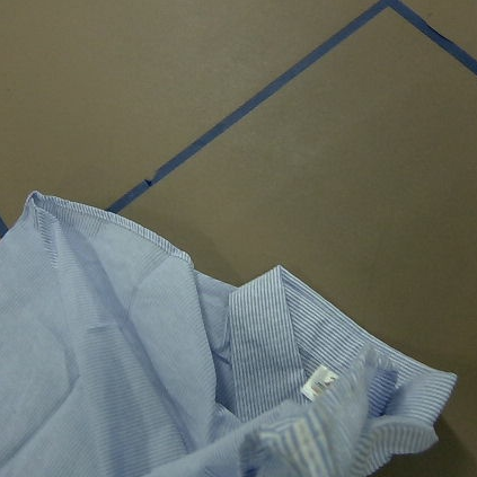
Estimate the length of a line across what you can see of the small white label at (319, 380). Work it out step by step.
True size ≈ 2.5 cm
Edges: (305, 395), (330, 370)
Apparent size = √((330 − 305)² + (395 − 370)²) = 35 px
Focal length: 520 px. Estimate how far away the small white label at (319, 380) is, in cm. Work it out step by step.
Distance = focal length × true size / apparent size = 520 × 2.5 / 35 = 37.1 cm
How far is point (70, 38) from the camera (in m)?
0.52
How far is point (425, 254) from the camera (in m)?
0.38
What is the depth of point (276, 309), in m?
0.38
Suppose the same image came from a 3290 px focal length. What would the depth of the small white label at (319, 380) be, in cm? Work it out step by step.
Distance = focal length × true size / apparent size = 3290 × 2.5 / 35 = 235.0 cm
